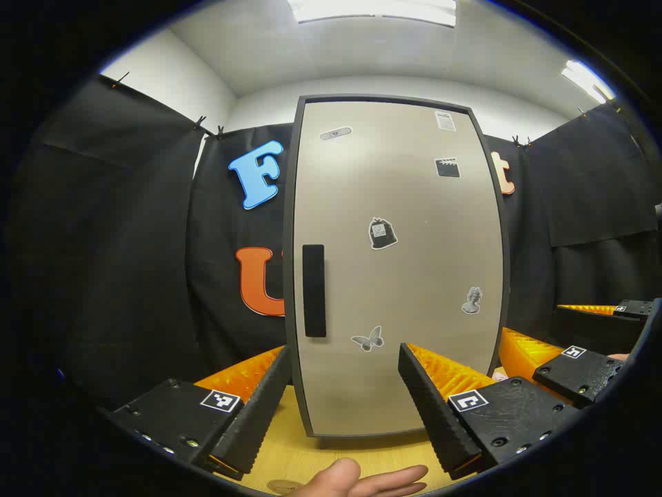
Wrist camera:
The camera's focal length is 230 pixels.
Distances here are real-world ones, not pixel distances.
Question: How far do you reckon the spot at pixel (218, 245) is from the spot at pixel (262, 96)?
Answer: Approximately 147.9 cm.

Question: How far is the spot at pixel (262, 96) from me, looking through this camera?
Answer: Approximately 133.2 cm.

Question: I'd like the distance from the camera to the spot at pixel (218, 152).
Answer: Approximately 92.8 cm.

Question: Quick one: depth of the spot at pixel (386, 278)?
Answer: Approximately 31.1 cm.

Question: Please tell me the depth of the spot at pixel (423, 257) as seen from the camera.
Answer: Approximately 30.9 cm.

Question: Which is further off, the spot at pixel (406, 262) or the spot at pixel (165, 288)?
Answer: The spot at pixel (165, 288).

Question: Work out how far the spot at pixel (218, 152) is from the spot at pixel (165, 288).
Answer: Approximately 77.0 cm.

